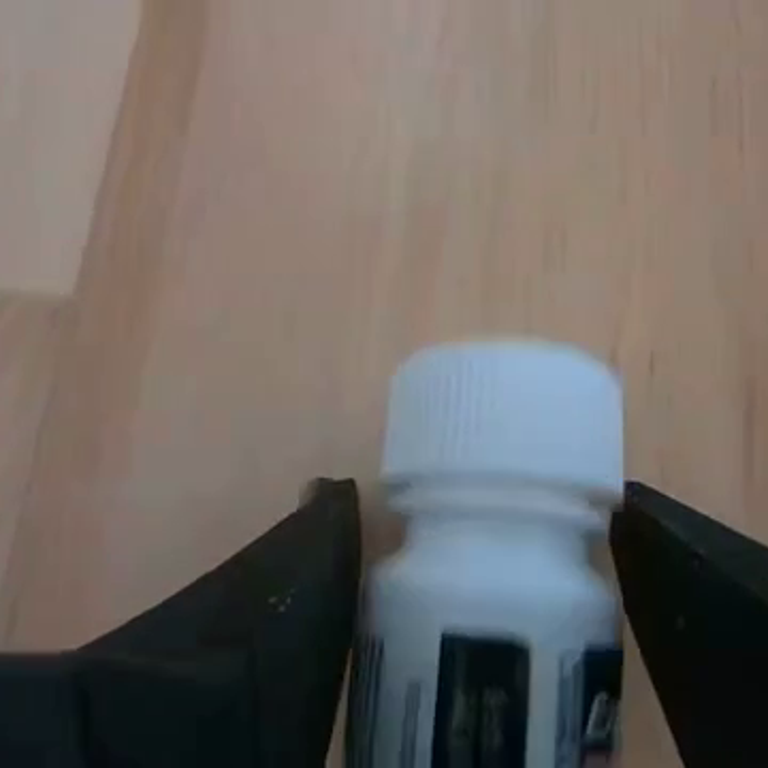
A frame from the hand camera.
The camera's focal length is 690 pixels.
[request] On the screen, to get to the white bottle, which vertical direction does the ribbed white cap near <504, 406> need to take?
[reply] down
[request] With an aperture of 3.7 cm, is the gripper too narrow for the ribbed white cap near <504, 406>? Answer yes or no.
[reply] no
